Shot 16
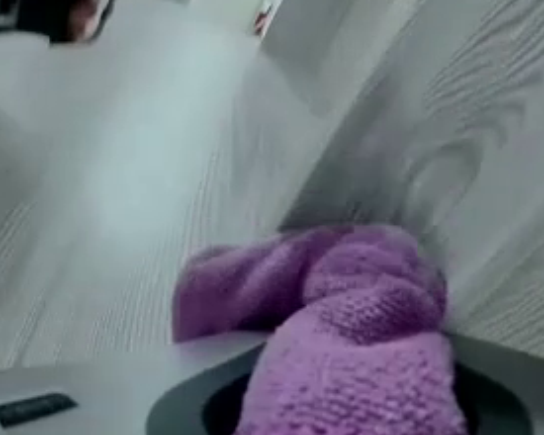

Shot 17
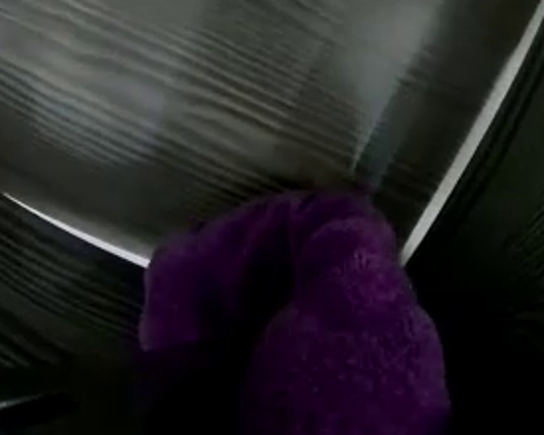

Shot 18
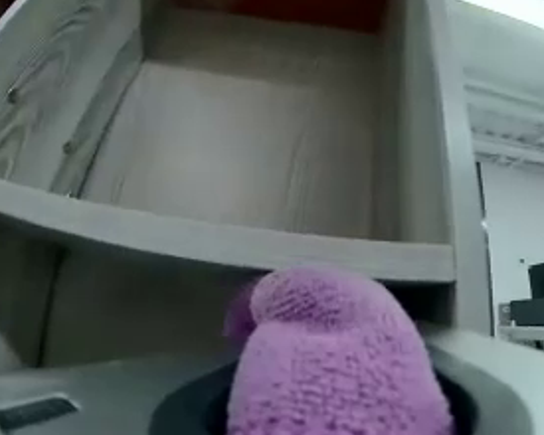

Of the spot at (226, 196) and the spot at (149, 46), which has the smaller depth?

The spot at (226, 196)

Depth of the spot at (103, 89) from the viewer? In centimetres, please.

25.2 cm

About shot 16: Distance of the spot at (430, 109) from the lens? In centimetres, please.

7.6 cm

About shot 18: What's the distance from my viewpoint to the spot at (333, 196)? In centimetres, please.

23.2 cm

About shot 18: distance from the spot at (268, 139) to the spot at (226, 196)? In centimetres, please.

6.0 cm

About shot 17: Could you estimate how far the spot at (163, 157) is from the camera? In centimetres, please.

15.2 cm

